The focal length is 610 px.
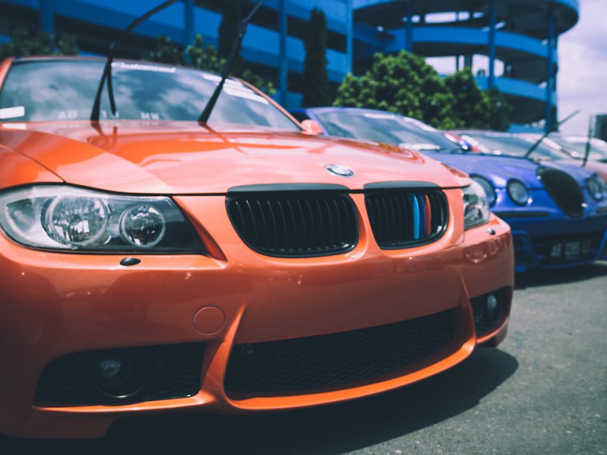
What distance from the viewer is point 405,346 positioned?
2.12 m

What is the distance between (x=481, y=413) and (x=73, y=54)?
13261 millimetres

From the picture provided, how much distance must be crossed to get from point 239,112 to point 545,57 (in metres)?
53.3

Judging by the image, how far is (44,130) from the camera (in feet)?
7.91

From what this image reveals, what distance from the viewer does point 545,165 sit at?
4.87m

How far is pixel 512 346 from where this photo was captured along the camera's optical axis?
3067 millimetres

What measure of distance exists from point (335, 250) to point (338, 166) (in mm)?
356

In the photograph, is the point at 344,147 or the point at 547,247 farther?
the point at 547,247

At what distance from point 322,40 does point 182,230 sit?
3326 cm

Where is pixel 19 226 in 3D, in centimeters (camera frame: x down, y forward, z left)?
(0, 172, 79)

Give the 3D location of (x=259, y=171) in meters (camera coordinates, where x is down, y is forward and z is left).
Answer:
(-0.18, 1.97, 0.14)

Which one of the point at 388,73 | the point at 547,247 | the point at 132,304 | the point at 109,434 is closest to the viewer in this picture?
the point at 132,304

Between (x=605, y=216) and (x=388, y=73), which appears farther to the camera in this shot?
(x=388, y=73)

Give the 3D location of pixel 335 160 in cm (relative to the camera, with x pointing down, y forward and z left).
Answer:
(-25, 223, -12)

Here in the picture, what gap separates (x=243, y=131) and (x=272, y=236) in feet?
3.29

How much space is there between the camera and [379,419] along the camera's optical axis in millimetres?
2161

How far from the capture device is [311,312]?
1.80 m

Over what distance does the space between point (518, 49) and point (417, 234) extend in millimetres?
50957

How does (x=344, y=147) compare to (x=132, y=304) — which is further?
(x=344, y=147)

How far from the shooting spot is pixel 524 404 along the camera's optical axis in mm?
2320

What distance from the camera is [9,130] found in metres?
2.48

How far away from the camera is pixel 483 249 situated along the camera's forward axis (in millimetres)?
2298

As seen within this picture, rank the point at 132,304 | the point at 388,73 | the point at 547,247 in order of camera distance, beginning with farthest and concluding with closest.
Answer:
the point at 388,73, the point at 547,247, the point at 132,304
